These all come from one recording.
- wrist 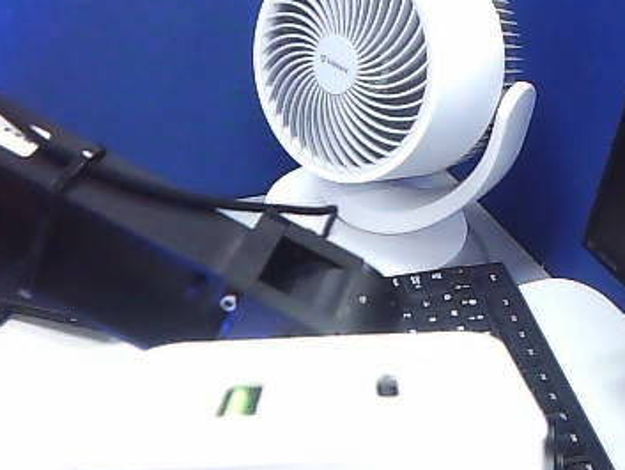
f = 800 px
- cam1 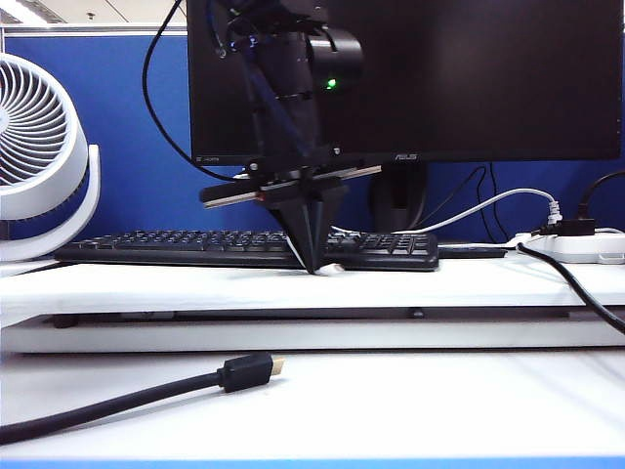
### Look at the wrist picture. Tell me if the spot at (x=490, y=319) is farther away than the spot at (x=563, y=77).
No

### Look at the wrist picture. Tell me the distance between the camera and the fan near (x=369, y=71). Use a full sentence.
The z-distance from the camera to the fan near (x=369, y=71) is 631 millimetres.

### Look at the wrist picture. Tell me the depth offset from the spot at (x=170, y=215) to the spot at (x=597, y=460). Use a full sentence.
The depth of the spot at (x=597, y=460) exceeds that of the spot at (x=170, y=215) by 246 millimetres.

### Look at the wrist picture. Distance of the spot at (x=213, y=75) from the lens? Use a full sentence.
The spot at (x=213, y=75) has a depth from the camera of 805 millimetres.

